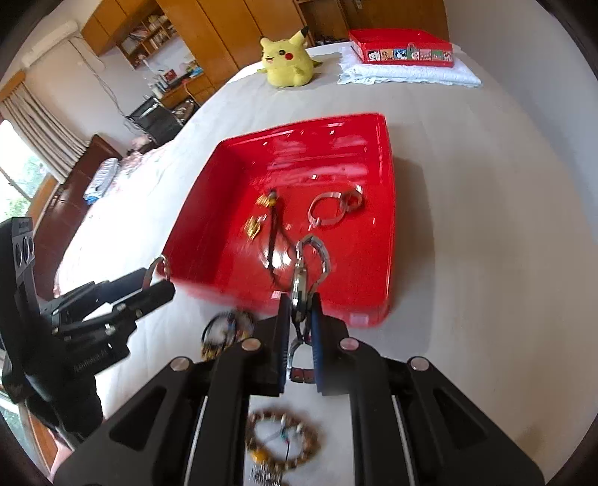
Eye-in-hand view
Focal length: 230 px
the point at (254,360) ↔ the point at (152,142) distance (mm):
2768
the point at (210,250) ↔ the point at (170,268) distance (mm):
67
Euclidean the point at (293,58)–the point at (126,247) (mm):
586
